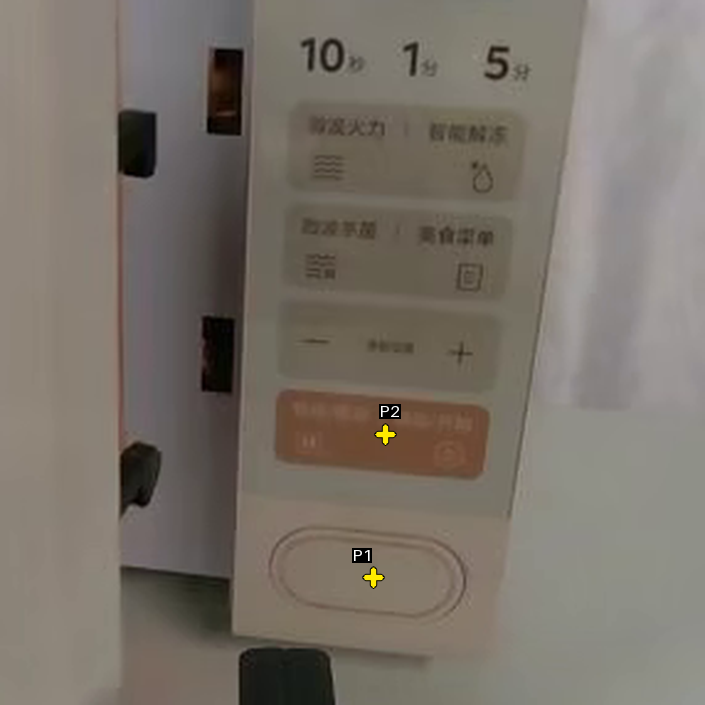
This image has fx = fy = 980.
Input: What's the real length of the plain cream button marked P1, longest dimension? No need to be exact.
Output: 2 in
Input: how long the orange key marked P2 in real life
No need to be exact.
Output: 2 in
